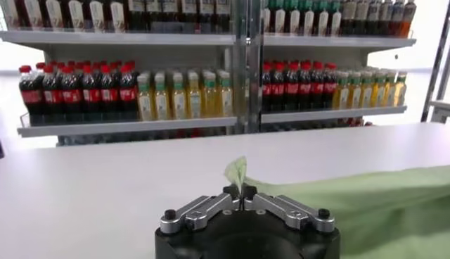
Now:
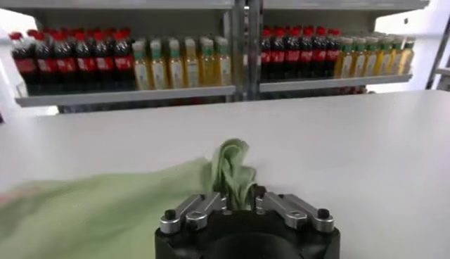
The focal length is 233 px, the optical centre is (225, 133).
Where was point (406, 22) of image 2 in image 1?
[396, 58]
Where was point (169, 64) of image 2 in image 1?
[172, 96]
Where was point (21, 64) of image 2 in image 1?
[27, 95]
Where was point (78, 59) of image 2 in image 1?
[84, 91]
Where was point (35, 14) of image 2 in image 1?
[45, 48]
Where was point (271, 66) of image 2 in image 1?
[272, 98]
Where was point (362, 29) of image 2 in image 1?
[356, 63]
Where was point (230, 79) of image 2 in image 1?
[231, 110]
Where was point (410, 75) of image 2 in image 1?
[405, 107]
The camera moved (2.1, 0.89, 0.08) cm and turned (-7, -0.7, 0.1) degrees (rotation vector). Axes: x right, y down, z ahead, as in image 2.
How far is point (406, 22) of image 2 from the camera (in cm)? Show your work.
Match in image 1: (396, 58)
Lens distortion: small
Corrected for the turn = (396, 58) rotated by (7, 0.7, -0.1) degrees = (409, 24)
Disparity in x = 409 − 406 = 3 px, too small to triangulate
Estimated depth ≈ 122.9 cm
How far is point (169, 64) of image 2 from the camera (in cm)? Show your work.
Match in image 1: (172, 96)
Lens distortion: small
Corrected for the turn = (172, 96) rotated by (7, 0.7, -0.1) degrees = (173, 66)
Disparity in x = 173 − 169 = 4 px, too small to triangulate
Estimated depth ≈ 100.3 cm
